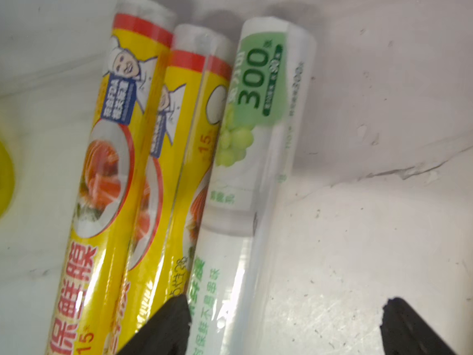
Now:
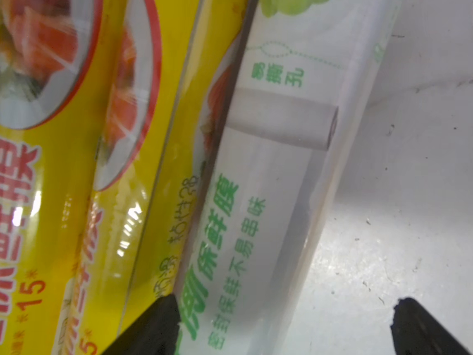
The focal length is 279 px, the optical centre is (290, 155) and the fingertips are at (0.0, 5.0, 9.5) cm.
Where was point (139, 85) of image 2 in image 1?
[151, 207]
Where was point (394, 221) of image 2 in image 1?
[331, 279]
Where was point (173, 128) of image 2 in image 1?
[169, 230]
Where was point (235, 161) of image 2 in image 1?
[202, 247]
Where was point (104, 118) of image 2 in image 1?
[133, 227]
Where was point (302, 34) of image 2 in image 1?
[232, 176]
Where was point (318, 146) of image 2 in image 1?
[248, 235]
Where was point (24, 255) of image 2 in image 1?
[83, 315]
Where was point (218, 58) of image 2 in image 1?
[194, 186]
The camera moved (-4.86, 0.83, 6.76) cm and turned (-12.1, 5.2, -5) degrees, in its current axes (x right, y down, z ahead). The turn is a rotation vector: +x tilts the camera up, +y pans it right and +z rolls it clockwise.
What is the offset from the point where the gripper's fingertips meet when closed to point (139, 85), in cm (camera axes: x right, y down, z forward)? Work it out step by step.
Same point in image 1: (151, 207)
Lens distortion: small, but non-square pixels can throw off triangulation
Estimated depth ≈ 9.0 cm
Right of the camera ≈ -4.9 cm
Down from the camera ≈ -2.1 cm
Offset = (right, down, depth) - fingertips = (-4.9, -2.1, 9.0) - (0.0, 5.0, 9.5) = (-4.9, -7.1, -0.5) cm
Would the fingertips close on that exact spot? no
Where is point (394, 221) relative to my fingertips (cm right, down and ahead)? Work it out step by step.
Same point in image 1: (331, 279)
Lens distortion: small
Corrected for the turn = (331, 279) rotated by (12.1, -5.2, 5) degrees = (296, 215)
Disparity in x = 296 - 394 = -98 px
Pixels from centre = 296 - 290 = 6 px
Depth = (focal length * move right - pixels from centre * move ahead) / disparity = (279 * (-4.86) - 6 * 6.76) / (-98) = (-1355.94 - 40.56) / (-98) = -1396.5 / (-98) = 14.2 cm
Right of the camera ≈ 5.3 cm
Down from the camera ≈ 3.2 cm
Offset = (right, down, depth) - fingertips = (5.3, 3.2, 14.2) - (0.0, 5.0, 9.5) = (5.3, -1.8, 4.7) cm
Would the fingertips close on that exact spot? no
